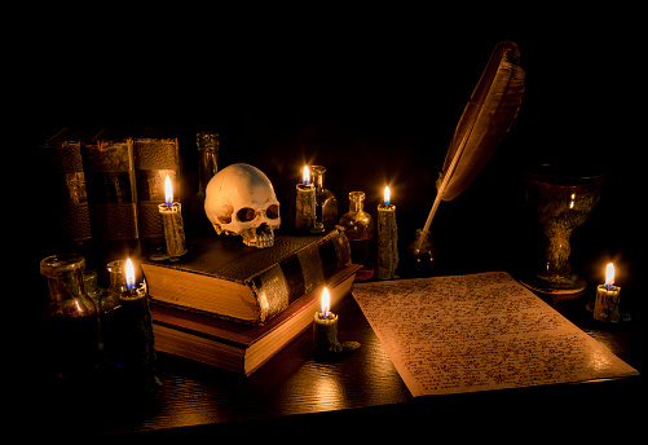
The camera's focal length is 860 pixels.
The distance from the thick old book seen at (x=248, y=273) to the parchment paper seen at (x=480, y=334) is 257 millimetres.
The estimated depth of the parchment paper from the camera is 914 millimetres.
In this image, the depth of the thick old book seen at (x=248, y=273) is roughly 856 millimetres.
Relative to the camera, the goblet sits at a depth of 1032 millimetres.
